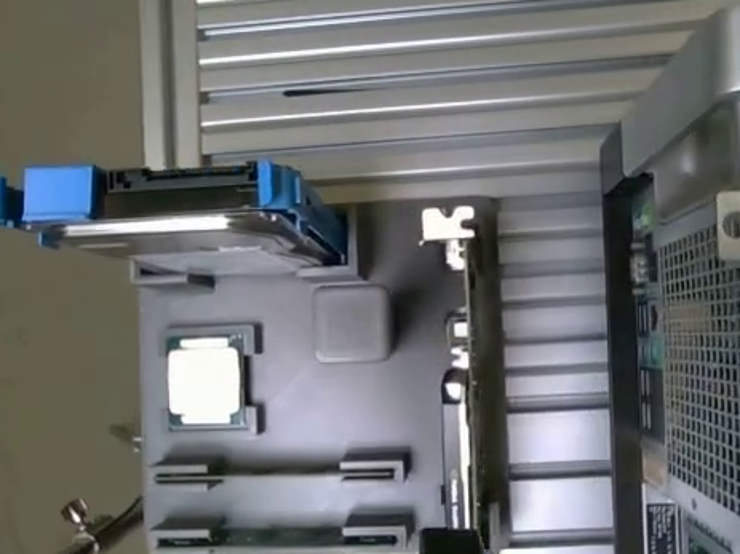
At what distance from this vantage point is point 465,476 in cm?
28.5

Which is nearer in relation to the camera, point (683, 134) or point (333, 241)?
point (683, 134)

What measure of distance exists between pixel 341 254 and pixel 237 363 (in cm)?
8.9

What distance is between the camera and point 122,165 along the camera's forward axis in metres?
1.32

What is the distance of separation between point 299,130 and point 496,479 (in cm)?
24.2

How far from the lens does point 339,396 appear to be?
369 millimetres

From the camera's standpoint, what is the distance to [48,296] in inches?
51.68

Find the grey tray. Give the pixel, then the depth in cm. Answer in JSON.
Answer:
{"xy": [293, 411], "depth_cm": 37.2}

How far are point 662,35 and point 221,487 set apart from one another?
376mm

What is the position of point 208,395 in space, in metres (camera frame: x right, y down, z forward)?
(-0.093, 0.069, 0.365)

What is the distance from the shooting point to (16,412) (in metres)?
1.30

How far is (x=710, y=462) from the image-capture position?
246 mm

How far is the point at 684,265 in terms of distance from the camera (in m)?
0.27

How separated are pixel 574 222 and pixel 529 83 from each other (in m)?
0.09

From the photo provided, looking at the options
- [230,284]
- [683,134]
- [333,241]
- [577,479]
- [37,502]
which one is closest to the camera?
[683,134]

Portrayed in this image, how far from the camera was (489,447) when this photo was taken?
35.3 cm

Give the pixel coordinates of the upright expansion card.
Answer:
(480,401)

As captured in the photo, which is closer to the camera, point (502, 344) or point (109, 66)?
point (502, 344)

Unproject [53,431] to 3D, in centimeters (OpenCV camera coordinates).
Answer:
(-64.0, 31.5, 128.2)
